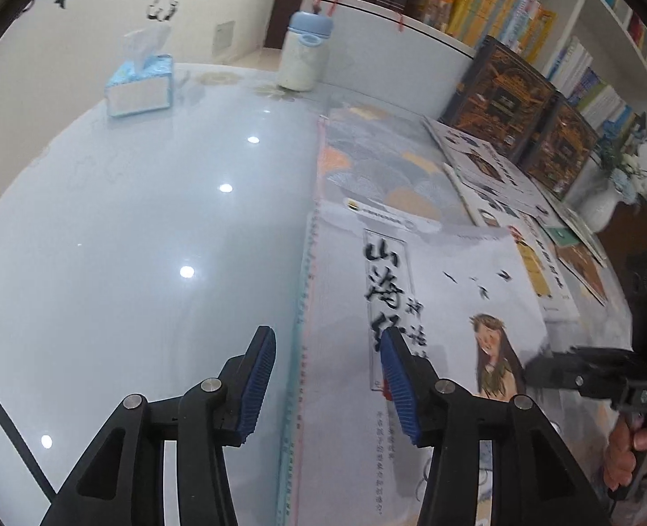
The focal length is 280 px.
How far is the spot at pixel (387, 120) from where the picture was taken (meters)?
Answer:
0.395 m.
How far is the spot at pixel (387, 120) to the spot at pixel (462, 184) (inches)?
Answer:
6.7 in.
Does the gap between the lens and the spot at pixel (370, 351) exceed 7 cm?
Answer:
Yes.
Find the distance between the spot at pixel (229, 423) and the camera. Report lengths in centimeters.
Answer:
6.4 cm.
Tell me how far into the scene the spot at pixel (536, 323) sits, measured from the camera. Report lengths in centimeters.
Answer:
15.5 cm.
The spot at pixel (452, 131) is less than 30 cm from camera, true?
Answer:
No.
